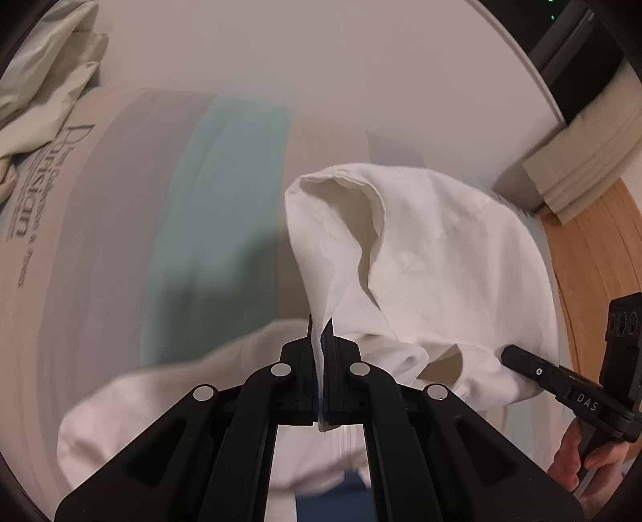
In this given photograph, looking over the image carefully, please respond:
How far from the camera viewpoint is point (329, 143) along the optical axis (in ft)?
1.17

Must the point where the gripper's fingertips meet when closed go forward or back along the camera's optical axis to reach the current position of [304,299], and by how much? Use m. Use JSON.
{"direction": "forward", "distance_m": 0.117}

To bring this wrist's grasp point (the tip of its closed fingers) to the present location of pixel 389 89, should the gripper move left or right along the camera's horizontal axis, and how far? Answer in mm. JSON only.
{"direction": "right", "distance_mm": 135}

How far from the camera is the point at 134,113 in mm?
233

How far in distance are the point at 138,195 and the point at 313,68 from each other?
1.120 feet

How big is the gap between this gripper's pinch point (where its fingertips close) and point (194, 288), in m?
0.14

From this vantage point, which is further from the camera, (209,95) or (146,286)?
(209,95)

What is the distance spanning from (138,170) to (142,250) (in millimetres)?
105

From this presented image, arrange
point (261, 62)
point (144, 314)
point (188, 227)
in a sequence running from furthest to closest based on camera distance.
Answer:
point (261, 62), point (188, 227), point (144, 314)

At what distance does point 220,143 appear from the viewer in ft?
0.91

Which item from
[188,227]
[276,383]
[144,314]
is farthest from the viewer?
[188,227]

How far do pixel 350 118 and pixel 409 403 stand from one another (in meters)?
0.49

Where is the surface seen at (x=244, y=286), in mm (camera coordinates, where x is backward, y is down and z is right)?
(-228, 21, -71)

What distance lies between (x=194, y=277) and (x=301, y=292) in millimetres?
108

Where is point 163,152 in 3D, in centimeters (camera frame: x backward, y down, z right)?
(-23.8, -14.0, -19.3)

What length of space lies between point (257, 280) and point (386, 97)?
0.41 meters

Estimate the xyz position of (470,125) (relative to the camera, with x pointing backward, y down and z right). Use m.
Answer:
(-0.431, -0.328, 0.355)

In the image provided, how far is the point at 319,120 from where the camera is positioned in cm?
37.6

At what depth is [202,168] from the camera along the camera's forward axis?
0.839 feet

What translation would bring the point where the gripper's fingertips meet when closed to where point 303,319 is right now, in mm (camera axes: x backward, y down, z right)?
(-107, 17, -15)

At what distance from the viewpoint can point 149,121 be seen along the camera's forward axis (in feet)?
0.79

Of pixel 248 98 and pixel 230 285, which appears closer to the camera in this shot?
pixel 230 285

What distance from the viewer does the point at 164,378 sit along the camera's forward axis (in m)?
0.16

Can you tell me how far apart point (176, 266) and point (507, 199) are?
3.135 feet

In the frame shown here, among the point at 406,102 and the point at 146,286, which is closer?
the point at 146,286

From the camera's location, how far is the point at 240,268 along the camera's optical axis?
0.23 meters

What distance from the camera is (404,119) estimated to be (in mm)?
429
